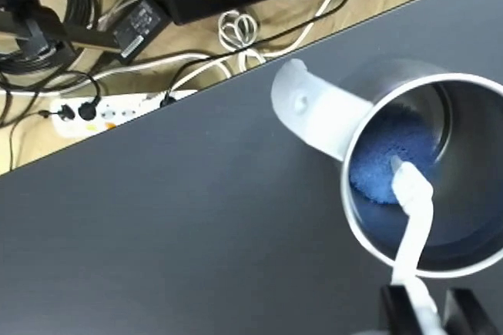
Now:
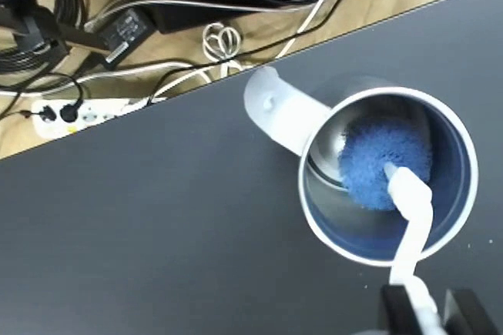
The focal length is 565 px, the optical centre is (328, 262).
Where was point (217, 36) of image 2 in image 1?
[233, 24]
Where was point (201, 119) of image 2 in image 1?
[222, 117]
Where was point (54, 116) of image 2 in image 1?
[72, 115]
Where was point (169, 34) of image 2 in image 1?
[184, 25]
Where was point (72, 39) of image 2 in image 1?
[79, 40]
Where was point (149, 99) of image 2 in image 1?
[167, 93]
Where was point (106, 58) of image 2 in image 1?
[121, 53]
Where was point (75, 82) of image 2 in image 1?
[92, 79]
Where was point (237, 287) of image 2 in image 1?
[268, 293]
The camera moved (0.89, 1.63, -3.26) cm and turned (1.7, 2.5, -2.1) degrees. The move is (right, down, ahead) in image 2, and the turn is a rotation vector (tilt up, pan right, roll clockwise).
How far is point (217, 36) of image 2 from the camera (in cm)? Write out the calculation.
Match in image 1: (233, 24)
Lens distortion: small
Without the rotation = (233, 24) rotated by (-1.7, -2.5, 2.1) degrees = (217, 38)
Parallax in y = 38 − 36 = 2 px, too small to triangulate
Depth by eye ≈ 115.6 cm
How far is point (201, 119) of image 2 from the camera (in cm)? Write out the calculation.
Match in image 1: (222, 117)
Lens distortion: small
Without the rotation = (222, 117) rotated by (-1.7, -2.5, 2.1) degrees = (202, 129)
Parallax in y = 129 − 119 = 10 px
Pixels from centre = 129 − 262 = -133 px
Depth = (focal length × move down − pixels from centre × move ahead) ÷ parallax = (565 × 1.63 − (-133) × (-3.26)) ÷ 10 = (920.95 − 433.58) ÷ 10 = 487.37 ÷ 10 = 48.7 cm
